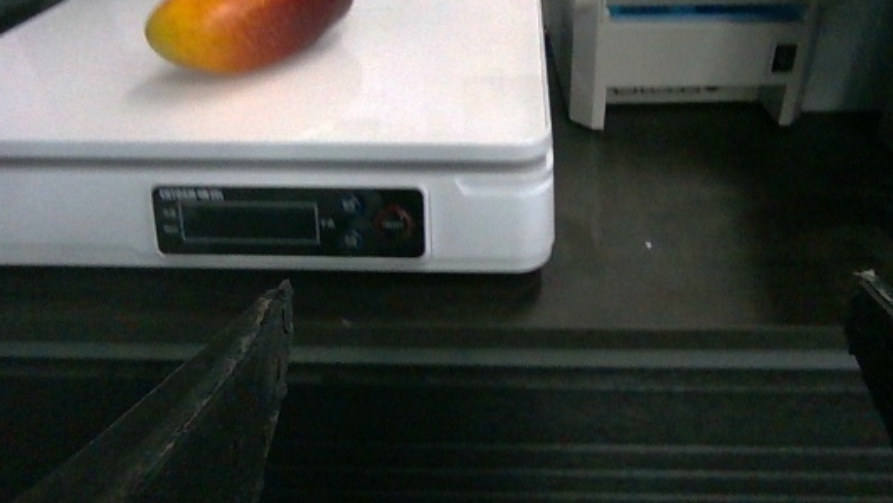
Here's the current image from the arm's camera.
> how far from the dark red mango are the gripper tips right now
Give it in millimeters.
308 mm
